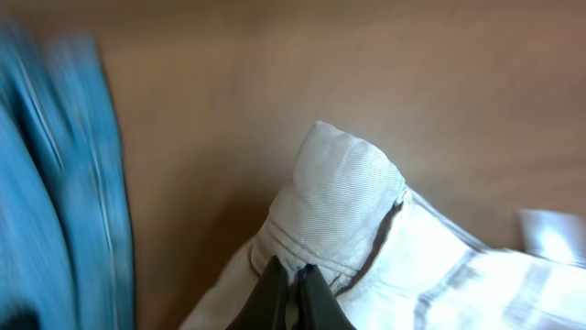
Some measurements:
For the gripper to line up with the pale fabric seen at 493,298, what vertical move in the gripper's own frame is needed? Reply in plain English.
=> Relative to where the jaws point in the wrist view, the pale fabric seen at 493,298 is 12.1 cm down.
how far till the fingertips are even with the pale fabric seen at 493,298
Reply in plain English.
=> Moving straight along its axis, the tool tip reaches the level of the pale fabric seen at 493,298 after 9.0 cm.
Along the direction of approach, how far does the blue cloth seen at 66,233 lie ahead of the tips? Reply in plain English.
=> The forward offset of the blue cloth from the gripper's fingertips along the tool axis is 10.4 cm.
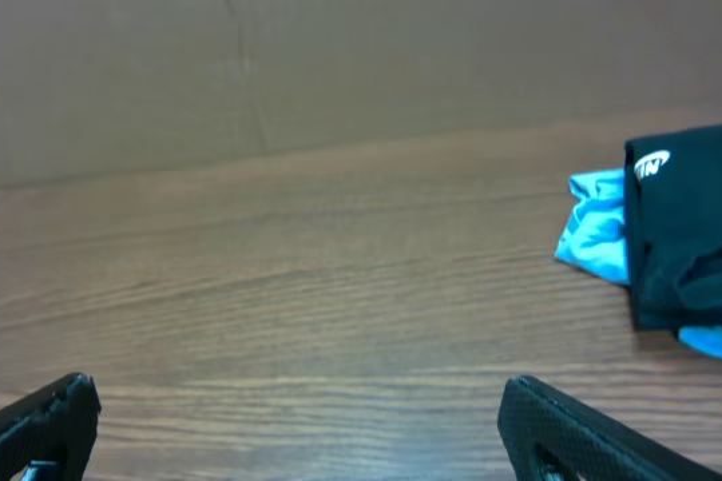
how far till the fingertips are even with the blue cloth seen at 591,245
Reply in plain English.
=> Moving straight along its axis, the tool tip reaches the level of the blue cloth seen at 591,245 after 24.8 cm.
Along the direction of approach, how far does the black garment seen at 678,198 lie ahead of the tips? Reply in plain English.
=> The forward offset of the black garment from the gripper's fingertips along the tool axis is 22.2 cm.
